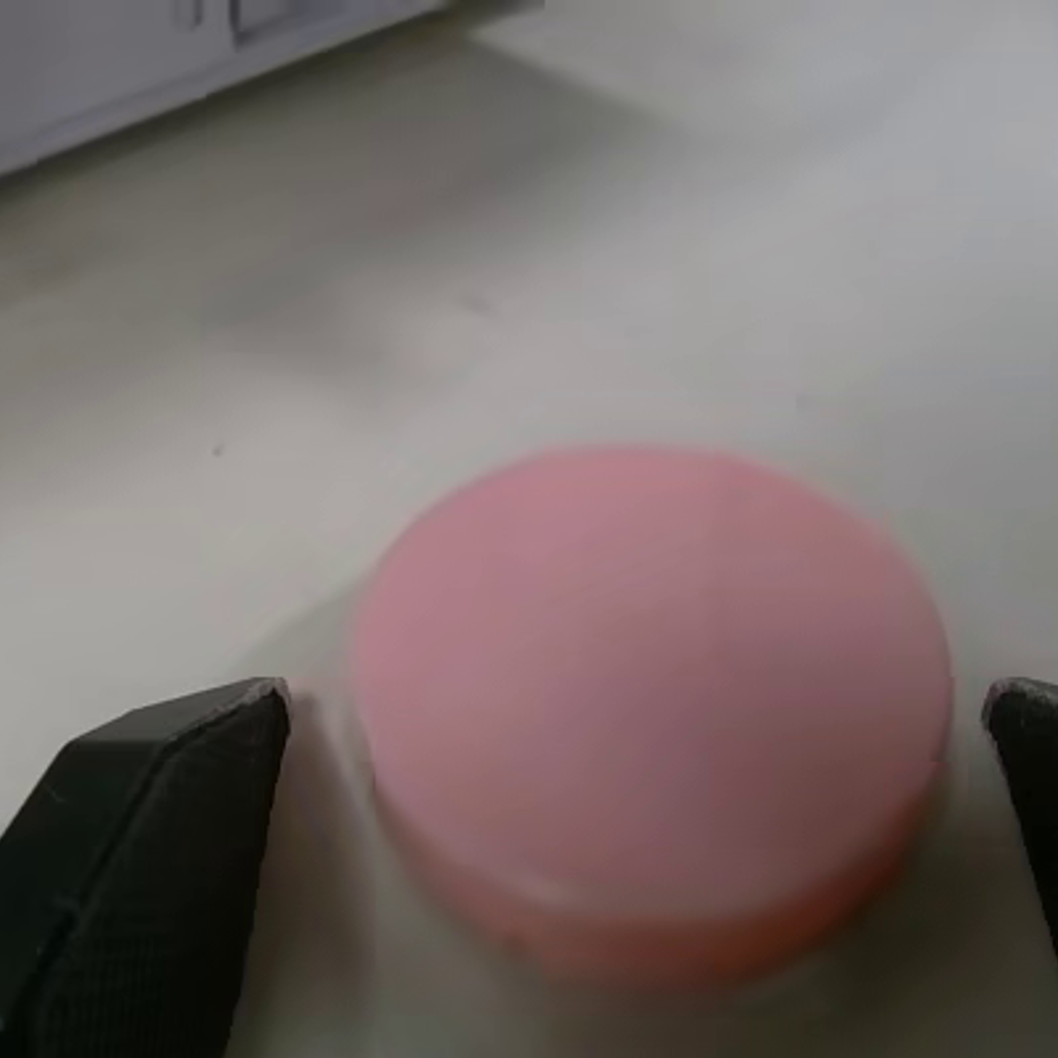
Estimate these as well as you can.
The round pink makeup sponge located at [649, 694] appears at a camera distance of 0.084 meters.
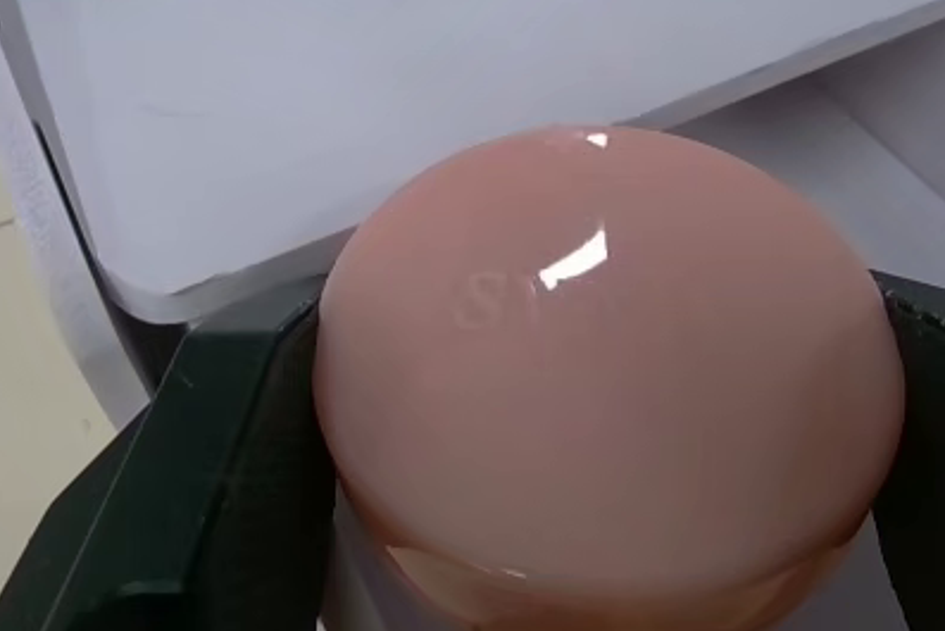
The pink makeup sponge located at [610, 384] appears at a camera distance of 0.083 meters.
